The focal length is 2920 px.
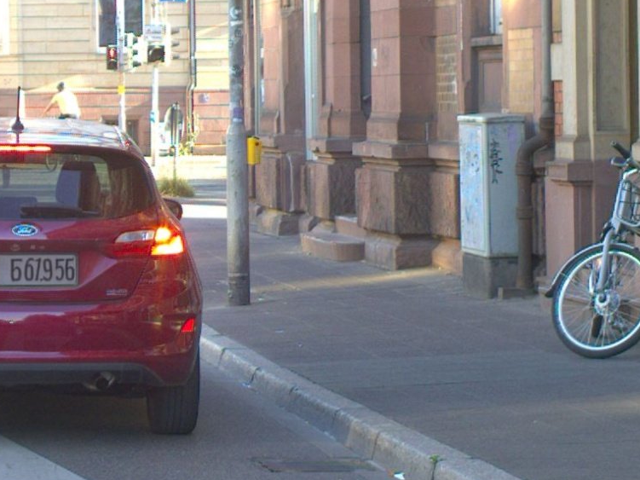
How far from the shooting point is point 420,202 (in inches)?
927

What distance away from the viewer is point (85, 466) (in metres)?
12.5

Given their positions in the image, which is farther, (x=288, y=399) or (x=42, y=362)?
(x=288, y=399)

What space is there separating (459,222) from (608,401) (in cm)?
926

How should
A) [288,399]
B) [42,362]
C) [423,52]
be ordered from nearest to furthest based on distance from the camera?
[42,362] → [288,399] → [423,52]

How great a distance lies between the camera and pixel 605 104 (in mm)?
19297

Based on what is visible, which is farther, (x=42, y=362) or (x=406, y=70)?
(x=406, y=70)

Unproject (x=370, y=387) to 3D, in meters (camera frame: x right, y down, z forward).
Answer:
(0.26, 0.75, 15.08)

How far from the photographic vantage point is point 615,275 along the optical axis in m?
16.9

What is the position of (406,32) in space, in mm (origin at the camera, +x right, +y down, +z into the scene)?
(714, -1710, 24274)

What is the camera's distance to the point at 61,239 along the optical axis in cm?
1297

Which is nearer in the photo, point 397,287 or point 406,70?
point 397,287

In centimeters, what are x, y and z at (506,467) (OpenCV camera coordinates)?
(74, 89, 1165)

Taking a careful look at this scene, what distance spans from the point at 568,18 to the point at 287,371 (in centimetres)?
516

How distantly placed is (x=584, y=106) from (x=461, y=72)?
3705 millimetres

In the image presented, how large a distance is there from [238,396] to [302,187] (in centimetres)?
1336

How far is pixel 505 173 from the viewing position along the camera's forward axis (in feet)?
67.3

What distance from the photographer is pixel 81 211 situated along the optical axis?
1294 centimetres

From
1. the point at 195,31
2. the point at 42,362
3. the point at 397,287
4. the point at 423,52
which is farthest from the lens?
the point at 195,31

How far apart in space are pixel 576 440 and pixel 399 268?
437 inches

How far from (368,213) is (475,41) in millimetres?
3593

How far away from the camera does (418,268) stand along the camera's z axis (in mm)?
23564

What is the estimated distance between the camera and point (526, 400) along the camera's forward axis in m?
14.4
